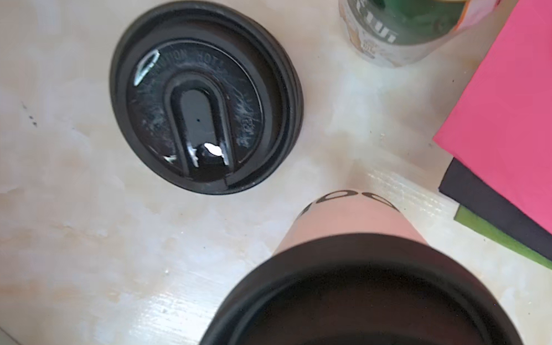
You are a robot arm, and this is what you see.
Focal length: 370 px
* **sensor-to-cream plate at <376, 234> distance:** not in view
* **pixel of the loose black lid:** <204, 94>
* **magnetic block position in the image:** no magnetic block visible
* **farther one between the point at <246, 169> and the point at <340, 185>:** the point at <340, 185>
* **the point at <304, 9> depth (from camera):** 0.233 metres
